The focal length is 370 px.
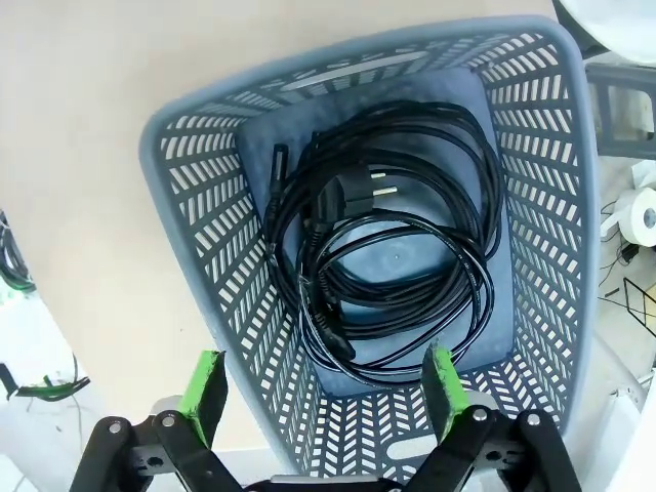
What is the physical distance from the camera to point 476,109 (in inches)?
10.11

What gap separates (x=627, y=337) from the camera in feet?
4.202

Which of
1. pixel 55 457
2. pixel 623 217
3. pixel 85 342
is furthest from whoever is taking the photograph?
pixel 55 457

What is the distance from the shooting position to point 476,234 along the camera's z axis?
0.908 ft

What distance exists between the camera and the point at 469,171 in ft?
0.901

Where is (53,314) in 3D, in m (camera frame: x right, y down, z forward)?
(-0.329, 0.074, 0.357)

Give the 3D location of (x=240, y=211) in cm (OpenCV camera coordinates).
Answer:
(-6.1, -2.9, 25.7)

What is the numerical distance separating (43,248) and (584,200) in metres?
0.481

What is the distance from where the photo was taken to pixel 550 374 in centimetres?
24.8

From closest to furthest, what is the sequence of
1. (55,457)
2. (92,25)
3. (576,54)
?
(576,54) → (92,25) → (55,457)

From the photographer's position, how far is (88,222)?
0.312 metres

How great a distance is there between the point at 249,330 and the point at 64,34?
1.071 feet

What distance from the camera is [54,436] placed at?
5.894 feet

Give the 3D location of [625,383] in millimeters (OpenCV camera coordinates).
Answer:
(650, 286, 580)

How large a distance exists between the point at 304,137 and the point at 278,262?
100 mm

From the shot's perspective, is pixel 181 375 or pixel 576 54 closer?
pixel 576 54

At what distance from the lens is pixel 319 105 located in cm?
26.3

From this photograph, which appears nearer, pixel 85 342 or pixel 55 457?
pixel 85 342

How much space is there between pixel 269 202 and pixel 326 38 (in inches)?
5.35

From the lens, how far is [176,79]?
0.262m

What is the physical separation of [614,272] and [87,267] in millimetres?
1655

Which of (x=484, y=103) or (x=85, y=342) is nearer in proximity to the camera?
(x=484, y=103)

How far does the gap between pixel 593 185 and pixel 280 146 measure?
21.6 cm
